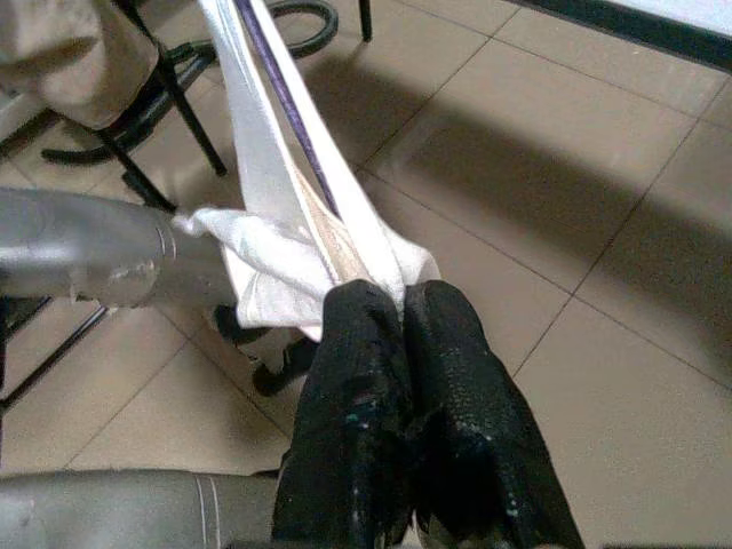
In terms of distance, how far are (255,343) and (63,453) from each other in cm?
58.6

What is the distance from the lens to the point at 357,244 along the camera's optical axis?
101mm

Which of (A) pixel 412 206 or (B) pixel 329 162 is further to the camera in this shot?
(A) pixel 412 206

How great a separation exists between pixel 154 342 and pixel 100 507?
80.4cm

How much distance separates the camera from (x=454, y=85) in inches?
45.58

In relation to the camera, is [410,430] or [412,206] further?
[412,206]

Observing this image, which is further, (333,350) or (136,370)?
(136,370)

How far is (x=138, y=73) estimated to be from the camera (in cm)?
79.4

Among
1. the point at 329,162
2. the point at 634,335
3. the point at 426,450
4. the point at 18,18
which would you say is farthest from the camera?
the point at 634,335

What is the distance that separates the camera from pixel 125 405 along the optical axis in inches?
37.50

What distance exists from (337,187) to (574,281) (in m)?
0.89

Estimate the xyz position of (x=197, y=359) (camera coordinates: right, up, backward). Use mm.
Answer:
(-349, -194, -966)

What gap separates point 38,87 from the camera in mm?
729

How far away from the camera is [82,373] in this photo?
1.01 m

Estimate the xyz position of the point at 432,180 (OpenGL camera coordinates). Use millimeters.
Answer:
(164, 202, -1035)

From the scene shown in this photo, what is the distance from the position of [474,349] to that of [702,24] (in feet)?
0.80

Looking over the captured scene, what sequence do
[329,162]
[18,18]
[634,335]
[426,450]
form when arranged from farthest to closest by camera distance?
[634,335]
[18,18]
[329,162]
[426,450]

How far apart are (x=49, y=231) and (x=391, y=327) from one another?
14.76 inches

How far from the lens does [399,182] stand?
3.437ft

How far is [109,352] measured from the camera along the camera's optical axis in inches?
40.17

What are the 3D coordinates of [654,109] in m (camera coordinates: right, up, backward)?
(0.667, 0.361, -1.014)

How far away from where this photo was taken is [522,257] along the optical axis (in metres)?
0.92

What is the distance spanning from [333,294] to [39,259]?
35.8 cm
